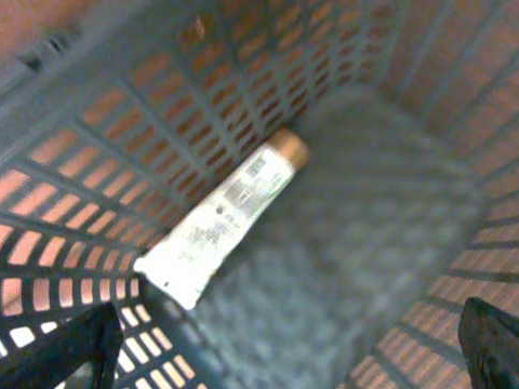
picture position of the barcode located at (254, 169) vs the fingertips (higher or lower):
higher
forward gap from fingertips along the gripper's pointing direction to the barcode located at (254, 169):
273 millimetres
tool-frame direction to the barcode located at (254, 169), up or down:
down
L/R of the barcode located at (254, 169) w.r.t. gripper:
left
